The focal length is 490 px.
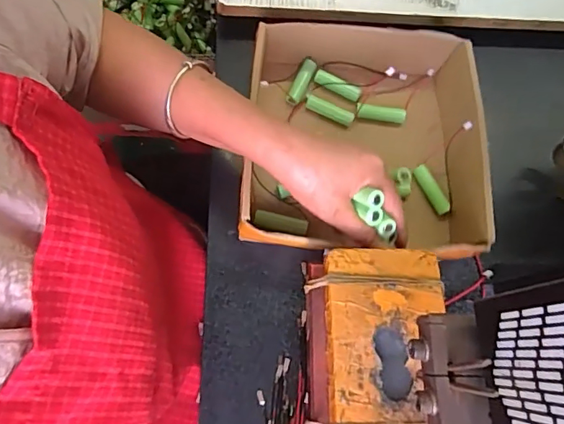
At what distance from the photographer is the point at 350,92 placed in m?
0.480

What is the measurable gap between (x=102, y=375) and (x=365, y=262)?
0.184m

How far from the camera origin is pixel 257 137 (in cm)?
35.1

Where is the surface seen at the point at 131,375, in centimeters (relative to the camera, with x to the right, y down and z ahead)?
(-8.5, 9.1, 28.4)

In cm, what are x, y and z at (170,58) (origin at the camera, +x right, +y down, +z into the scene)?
(-8.8, -12.1, 37.0)

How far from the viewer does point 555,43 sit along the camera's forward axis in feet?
1.745

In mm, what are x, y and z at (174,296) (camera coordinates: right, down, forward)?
(-98, 74, 449)

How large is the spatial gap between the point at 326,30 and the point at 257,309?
26.4cm

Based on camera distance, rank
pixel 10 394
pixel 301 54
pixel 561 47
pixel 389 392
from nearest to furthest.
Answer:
pixel 10 394 → pixel 389 392 → pixel 301 54 → pixel 561 47

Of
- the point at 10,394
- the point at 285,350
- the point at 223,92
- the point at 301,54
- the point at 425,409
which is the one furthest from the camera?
the point at 301,54

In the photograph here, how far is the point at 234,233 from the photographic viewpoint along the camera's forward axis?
1.471 ft

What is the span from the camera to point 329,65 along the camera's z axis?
1.622 feet

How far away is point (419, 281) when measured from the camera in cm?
35.1

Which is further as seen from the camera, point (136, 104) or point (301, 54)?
point (301, 54)

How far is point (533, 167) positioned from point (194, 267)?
34.6cm

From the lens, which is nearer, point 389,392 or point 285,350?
point 389,392

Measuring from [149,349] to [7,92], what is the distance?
16.7 centimetres

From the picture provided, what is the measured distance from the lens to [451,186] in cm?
46.0

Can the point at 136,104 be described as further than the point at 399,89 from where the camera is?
No

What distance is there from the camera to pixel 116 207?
0.287m

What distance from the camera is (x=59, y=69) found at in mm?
326

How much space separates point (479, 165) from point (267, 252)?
8.14 inches

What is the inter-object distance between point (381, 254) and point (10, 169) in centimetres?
24.4
